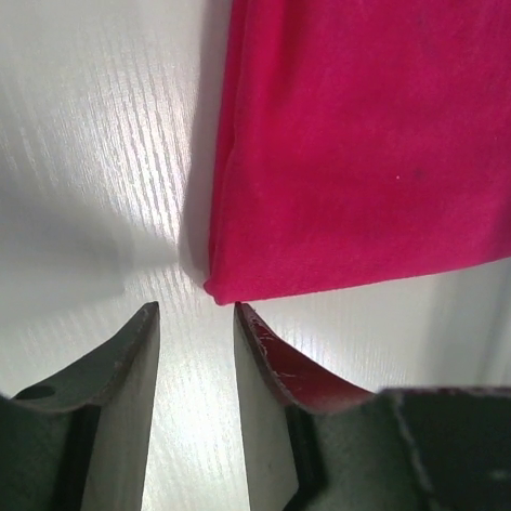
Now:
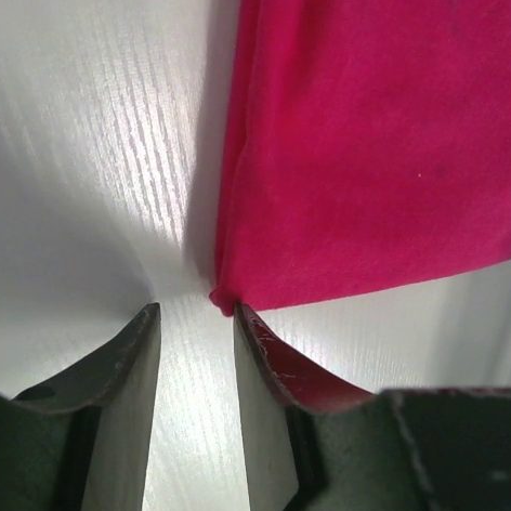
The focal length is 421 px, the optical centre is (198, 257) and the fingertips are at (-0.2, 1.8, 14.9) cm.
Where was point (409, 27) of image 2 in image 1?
[383, 44]
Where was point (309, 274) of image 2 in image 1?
[294, 266]
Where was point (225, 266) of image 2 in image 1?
[217, 258]
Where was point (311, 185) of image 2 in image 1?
[296, 185]
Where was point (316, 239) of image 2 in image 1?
[301, 234]
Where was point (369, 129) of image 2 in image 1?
[349, 134]
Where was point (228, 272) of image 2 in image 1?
[220, 263]
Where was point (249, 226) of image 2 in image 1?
[237, 220]
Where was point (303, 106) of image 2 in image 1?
[287, 114]
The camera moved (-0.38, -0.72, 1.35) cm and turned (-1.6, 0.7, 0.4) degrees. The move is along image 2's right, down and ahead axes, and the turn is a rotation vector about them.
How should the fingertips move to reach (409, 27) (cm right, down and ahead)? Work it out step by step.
Match in image 1: (383, 44)
Lens distortion: small
With the camera's turn undone = (383, 44) rotated by (1.6, -0.7, -0.4) degrees = (378, 29)
Disparity in x = 378 − 409 = -31 px
Pixels from centre = 378 − 198 = 180 px
Depth = (focal length × move right − pixels from centre × move ahead) / disparity = (421 × (-0.38) − 180 × 1.35) / (-31) = (-159.98 − 243) / (-31) = -402.98 / (-31) = 13.0 cm
Right of the camera ≈ 6.7 cm
Down from the camera ≈ -7.2 cm
From the fingertips = (right, down, depth) − fingertips = (6.7, -7.2, 13.0) − (-0.2, 1.8, 14.9) = (6.9, -9.0, -1.9) cm
If I closed now, would that point be between the fingertips? no
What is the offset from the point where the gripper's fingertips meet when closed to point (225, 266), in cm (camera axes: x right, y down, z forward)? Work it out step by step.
Match in image 1: (217, 258)
Lens distortion: small
With the camera's turn undone = (217, 258) rotated by (1.6, -0.7, -0.4) degrees = (212, 246)
Disparity in y = 246 − 266 = -20 px
Pixels from centre = 246 − 257 = -11 px
Depth = (focal length × move down − pixels from centre × move ahead) / disparity = (421 × (-0.72) − (-11) × 1.35) / (-20) = (-303.12 − (-14.85)) / (-20) = -288.27 / (-20) = 14.4 cm
Right of the camera = (x − centre x) × depth / focal length = (225 − 198) × 14.4 / 421 = 0.9 cm
Down from the camera = (y − centre y) × depth / focal length = (266 − 257) × 14.4 / 421 = 0.3 cm
From the fingertips = (right, down, depth) − fingertips = (0.9, 0.3, 14.4) − (-0.2, 1.8, 14.9) = (1.1, -1.5, -0.5) cm
If I closed now, would that point be between the fingertips? maybe
